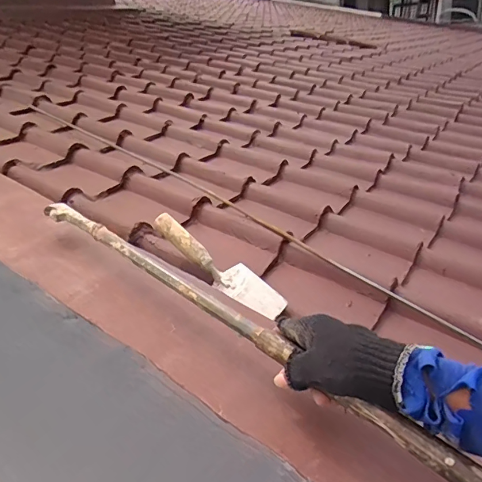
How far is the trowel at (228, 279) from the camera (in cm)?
73.5
